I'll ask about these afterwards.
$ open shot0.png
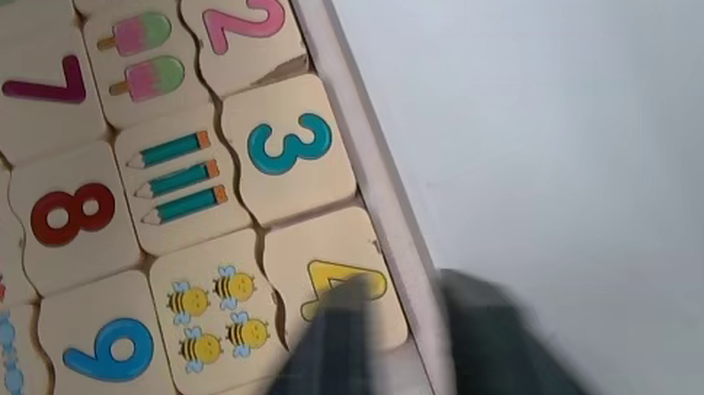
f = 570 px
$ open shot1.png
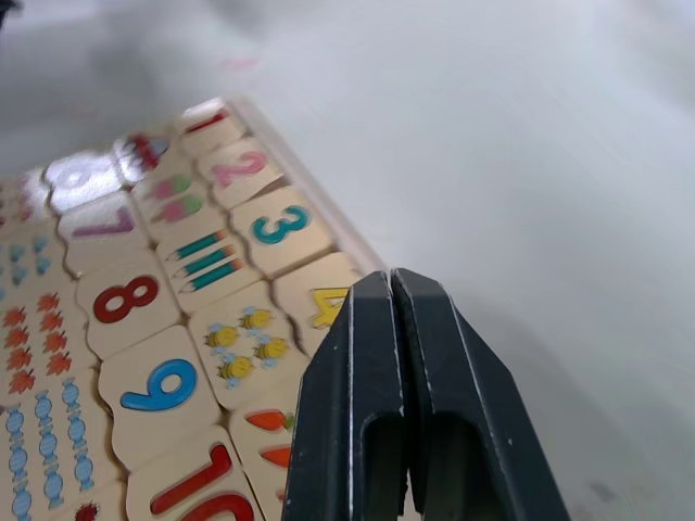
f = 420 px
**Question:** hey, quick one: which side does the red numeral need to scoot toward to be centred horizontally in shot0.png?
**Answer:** right

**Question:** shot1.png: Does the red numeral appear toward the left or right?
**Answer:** left

